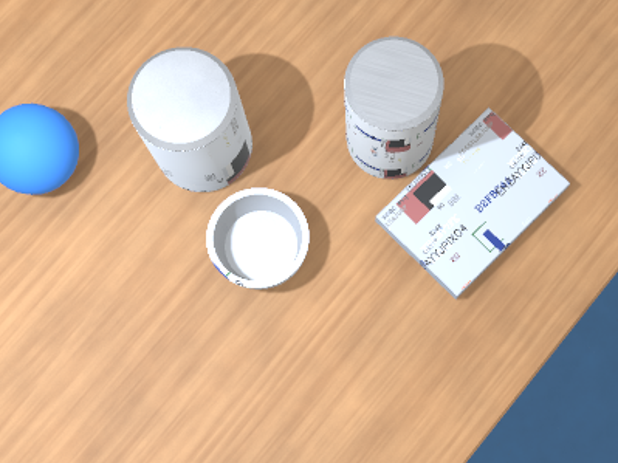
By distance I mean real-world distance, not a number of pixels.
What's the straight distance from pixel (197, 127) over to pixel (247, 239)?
4.7 inches
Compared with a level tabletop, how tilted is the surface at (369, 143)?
90°
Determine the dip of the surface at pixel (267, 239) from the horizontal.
0°
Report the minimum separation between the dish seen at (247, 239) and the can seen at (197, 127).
0.6 inches
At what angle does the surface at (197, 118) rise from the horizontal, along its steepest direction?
0°
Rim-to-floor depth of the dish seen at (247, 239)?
1.1 inches
